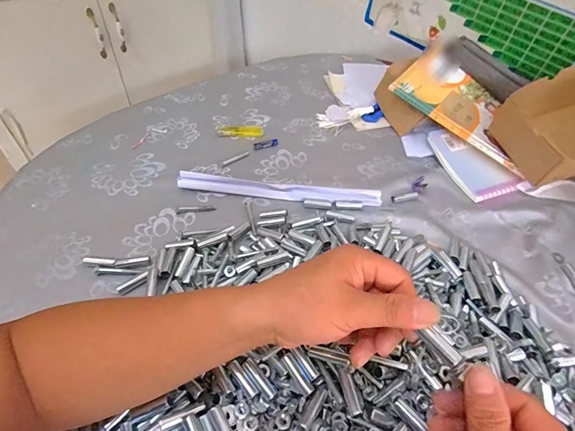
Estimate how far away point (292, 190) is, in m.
0.52
